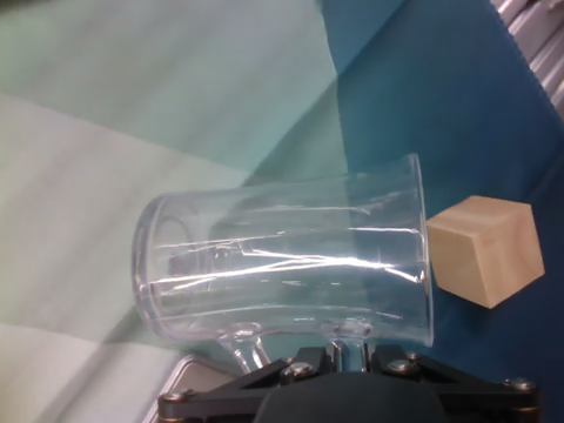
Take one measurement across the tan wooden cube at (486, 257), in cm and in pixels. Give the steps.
Real size ≈ 9.1 cm
Endpoints: (471, 196), (498, 304)
Size in the image = sqrt((498 - 471)^2 + (304 - 196)^2) = 111 px
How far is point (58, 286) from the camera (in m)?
0.296
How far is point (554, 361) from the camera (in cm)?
52.2
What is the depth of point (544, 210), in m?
0.490
